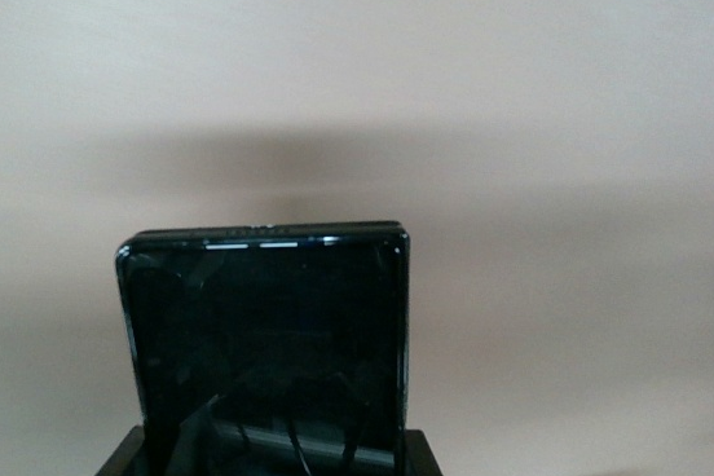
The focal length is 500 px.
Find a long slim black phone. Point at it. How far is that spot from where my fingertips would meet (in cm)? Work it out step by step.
Where the fingertips would meet: pixel (277, 447), depth ≈ 16.4 cm
Long slim black phone: pixel (267, 330), depth ≈ 13.5 cm
Forward = object depth - fingertip depth = 13.5 - 16.4 = -2.9 cm
Right of the fingertips ≈ -0.1 cm
Down from the fingertips ≈ -4.3 cm
Total distance = √(forward² + right² + down²) = √((-2.9)² + (-0.1)² + (-4.3)²) = 5.2 cm
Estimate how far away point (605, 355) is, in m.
0.347
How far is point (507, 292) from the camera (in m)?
0.318
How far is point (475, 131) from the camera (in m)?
0.278
